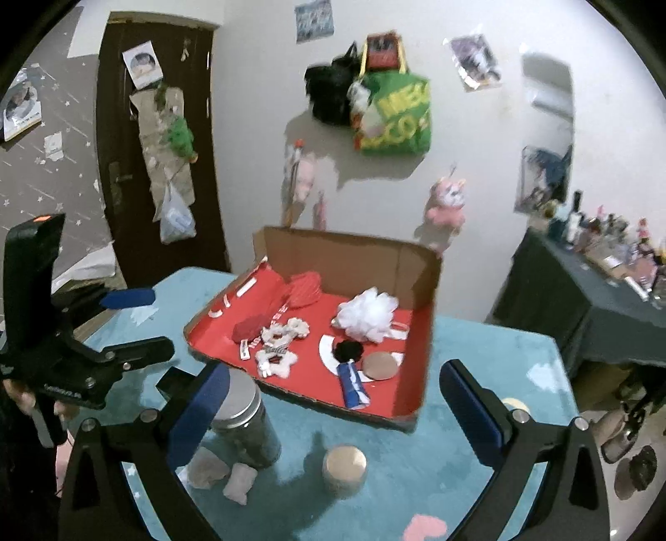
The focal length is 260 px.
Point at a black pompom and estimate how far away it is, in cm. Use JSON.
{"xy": [350, 350], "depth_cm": 36.2}
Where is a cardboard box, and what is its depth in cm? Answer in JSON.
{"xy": [352, 264], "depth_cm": 47.6}
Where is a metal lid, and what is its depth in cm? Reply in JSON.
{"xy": [241, 403], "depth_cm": 18.4}
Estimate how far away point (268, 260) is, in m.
0.542
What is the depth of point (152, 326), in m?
0.441
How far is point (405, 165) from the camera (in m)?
1.049
